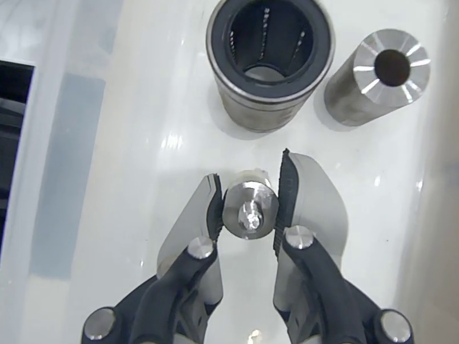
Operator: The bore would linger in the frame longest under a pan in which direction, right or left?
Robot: Right.
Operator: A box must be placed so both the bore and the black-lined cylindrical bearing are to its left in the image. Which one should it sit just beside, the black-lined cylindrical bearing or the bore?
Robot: The bore.
